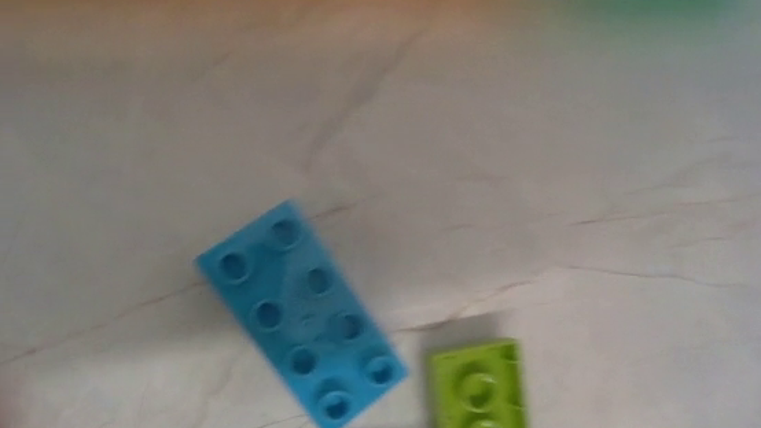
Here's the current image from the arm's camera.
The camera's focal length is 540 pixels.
For the blue lego @ 274,275, the width is 3.0 cm.
Lengthwise, the blue lego @ 274,275 comes in at around 6.2 cm.
Measured from the camera, the blue lego @ 274,275 is 15.1 cm away.
